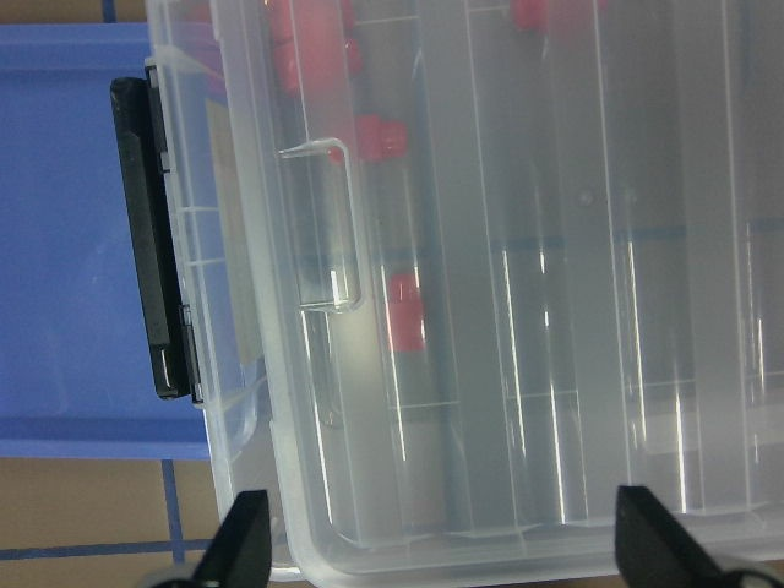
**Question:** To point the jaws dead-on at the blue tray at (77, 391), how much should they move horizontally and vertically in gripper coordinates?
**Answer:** 283 mm to the left, 59 mm down

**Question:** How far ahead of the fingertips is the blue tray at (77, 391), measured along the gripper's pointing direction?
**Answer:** 312 mm

